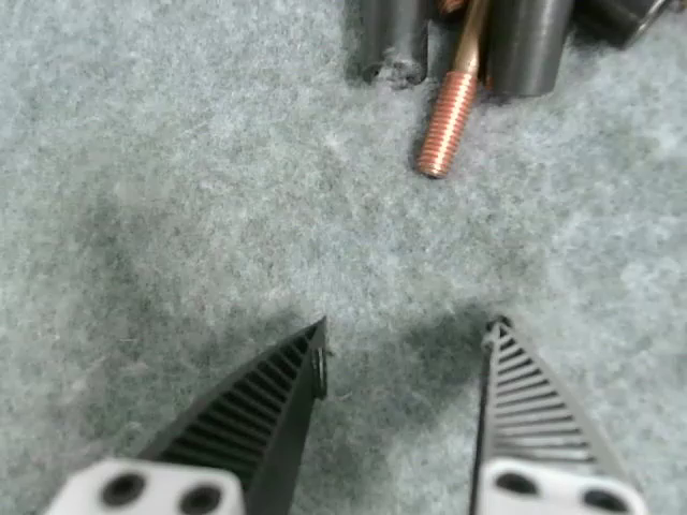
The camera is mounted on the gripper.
What's the distance from my viewpoint to the surface at (519, 306)? Use a full sentence.
The estimated depth of the surface at (519, 306) from the camera is 11.9 cm.

Which has more distance from the camera: the surface at (564, 142) or the surface at (25, 484)? Use a full sentence.
Between the surface at (564, 142) and the surface at (25, 484), the one that lies farther from the camera is the surface at (25, 484).

is the surface at (179, 265) further away than 6.5 cm from cam
Yes

The surface at (19, 494): less than 10 cm from camera?
No

The surface at (564, 142) from the surface at (25, 484), distance? Use a full sentence.
From the surface at (564, 142) to the surface at (25, 484) it is 18.8 cm.

Where along the depth axis is the surface at (177, 115), counting from the camera? Use a full sentence.
Looking through the camera, the surface at (177, 115) is about 14.4 cm away.

What's the distance from my viewpoint to the surface at (290, 18)? Use a full sentence.
Measured from the camera, the surface at (290, 18) is 13.7 cm away.

